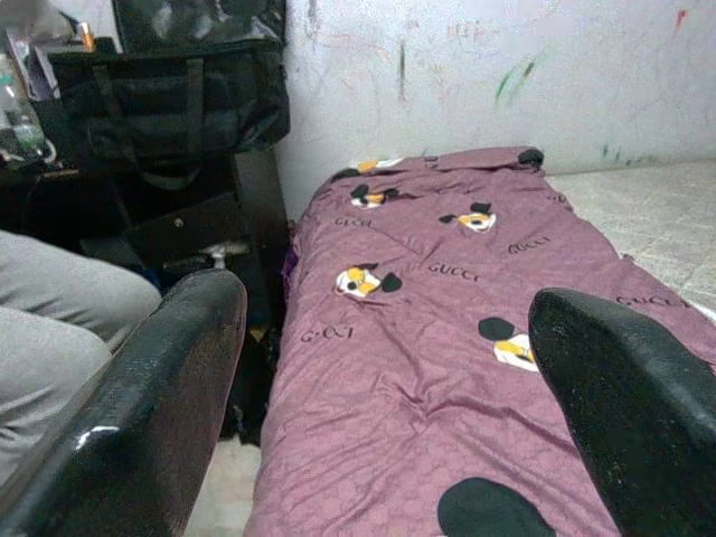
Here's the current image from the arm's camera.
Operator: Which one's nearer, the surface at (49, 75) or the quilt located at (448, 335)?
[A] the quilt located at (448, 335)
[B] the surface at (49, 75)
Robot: A
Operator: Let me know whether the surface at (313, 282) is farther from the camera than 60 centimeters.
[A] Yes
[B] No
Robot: A
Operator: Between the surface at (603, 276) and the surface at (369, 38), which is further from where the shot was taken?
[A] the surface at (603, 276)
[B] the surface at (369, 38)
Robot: B
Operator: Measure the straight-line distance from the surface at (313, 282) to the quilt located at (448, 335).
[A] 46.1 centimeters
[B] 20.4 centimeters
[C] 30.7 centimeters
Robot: C
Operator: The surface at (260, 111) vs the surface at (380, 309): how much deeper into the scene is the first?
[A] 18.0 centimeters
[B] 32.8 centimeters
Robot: A
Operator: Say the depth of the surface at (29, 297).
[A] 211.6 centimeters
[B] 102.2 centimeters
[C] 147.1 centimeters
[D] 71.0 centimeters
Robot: D
